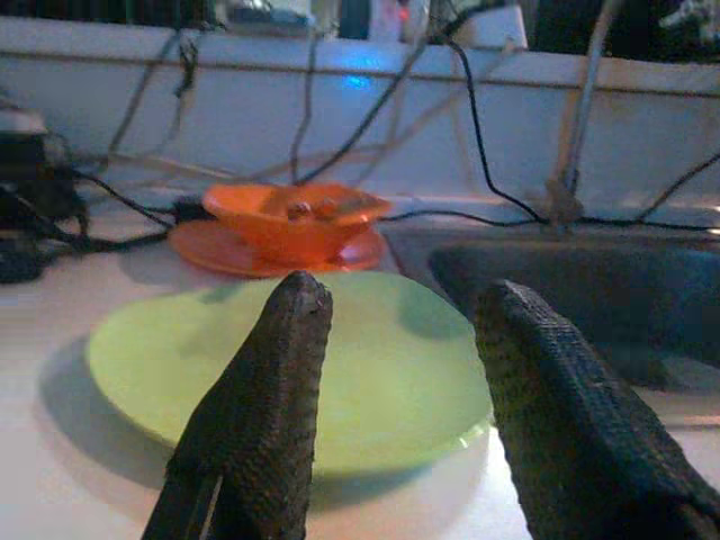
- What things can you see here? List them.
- I can see a green plate, an orange bowl on an orange plate, a sink, several cables and two dark gripper fingers.
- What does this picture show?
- It shows a gripper's two dark fingers in front of a green plate on a white counter, with an orange bowl behind it and a sink to the right.
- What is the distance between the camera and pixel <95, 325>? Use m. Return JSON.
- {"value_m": 0.328}
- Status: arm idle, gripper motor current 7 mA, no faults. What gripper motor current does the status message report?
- 7 mA
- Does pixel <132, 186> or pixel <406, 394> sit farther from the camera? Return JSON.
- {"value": "pixel <132, 186>"}
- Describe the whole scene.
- A pale green plate sits on a white counter, in front of an orange bowl resting on an orange plate. A metal sink is on the right, and dark cables run along the counter and up the wall behind. Two dark, textured gripper fingers reach in from the bottom.
